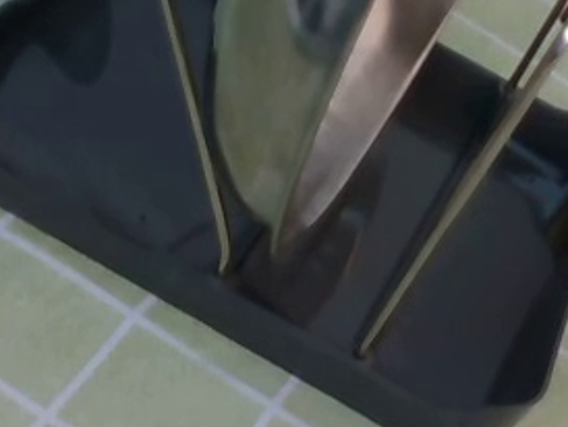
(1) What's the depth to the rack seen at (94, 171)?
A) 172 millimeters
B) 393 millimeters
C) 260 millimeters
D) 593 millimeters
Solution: B) 393 millimeters
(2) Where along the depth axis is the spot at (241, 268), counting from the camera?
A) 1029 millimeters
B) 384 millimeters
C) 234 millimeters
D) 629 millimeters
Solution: B) 384 millimeters
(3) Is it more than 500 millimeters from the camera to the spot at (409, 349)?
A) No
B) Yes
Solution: A) No
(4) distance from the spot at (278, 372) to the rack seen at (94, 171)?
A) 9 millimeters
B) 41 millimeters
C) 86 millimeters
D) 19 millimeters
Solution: C) 86 millimeters
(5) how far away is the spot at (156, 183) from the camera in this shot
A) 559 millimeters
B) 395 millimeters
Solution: B) 395 millimeters
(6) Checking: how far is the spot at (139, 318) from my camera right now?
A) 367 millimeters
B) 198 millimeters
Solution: A) 367 millimeters
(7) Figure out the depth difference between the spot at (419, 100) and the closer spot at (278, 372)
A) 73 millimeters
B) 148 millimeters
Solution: A) 73 millimeters
